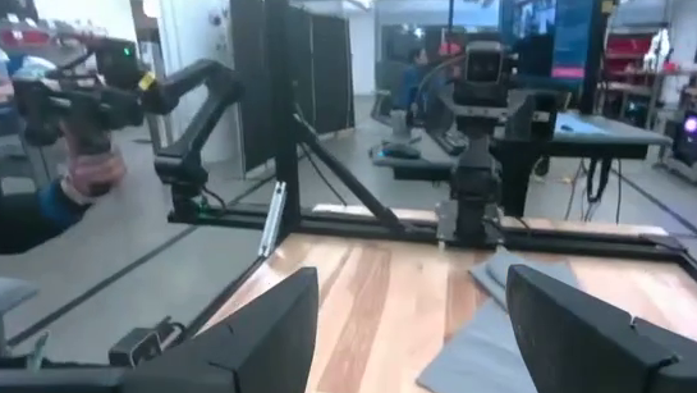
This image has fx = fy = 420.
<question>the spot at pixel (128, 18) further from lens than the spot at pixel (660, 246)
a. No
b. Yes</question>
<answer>b.</answer>
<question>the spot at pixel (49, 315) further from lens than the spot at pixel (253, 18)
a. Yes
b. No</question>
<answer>b.</answer>
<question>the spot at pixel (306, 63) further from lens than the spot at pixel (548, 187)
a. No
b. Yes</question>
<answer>b.</answer>
